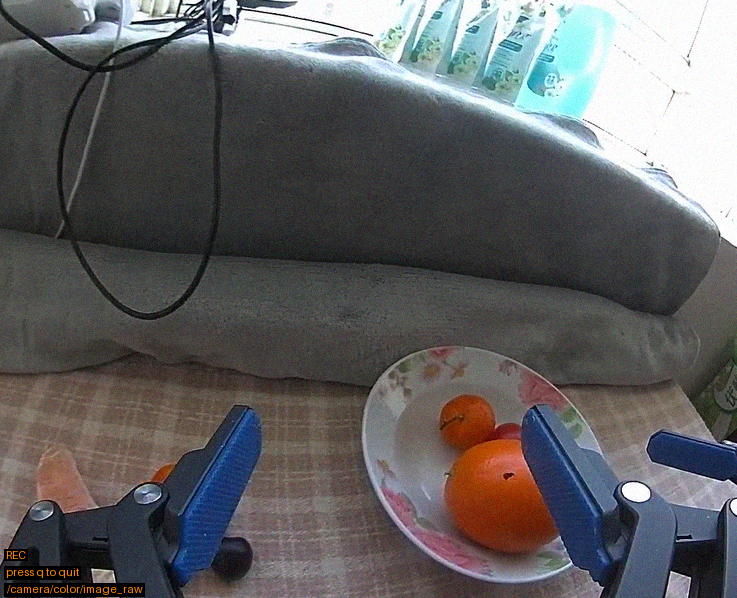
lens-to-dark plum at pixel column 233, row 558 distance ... 160 mm
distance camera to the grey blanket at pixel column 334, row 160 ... 236 mm
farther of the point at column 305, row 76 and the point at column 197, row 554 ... the point at column 305, row 76
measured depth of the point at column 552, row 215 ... 289 mm
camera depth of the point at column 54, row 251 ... 205 mm
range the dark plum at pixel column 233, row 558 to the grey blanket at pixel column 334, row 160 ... 226 mm
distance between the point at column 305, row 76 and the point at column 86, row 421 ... 242 mm
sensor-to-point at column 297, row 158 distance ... 231 mm
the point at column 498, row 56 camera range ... 566 mm
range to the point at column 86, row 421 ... 199 mm
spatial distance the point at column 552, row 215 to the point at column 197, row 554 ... 309 mm
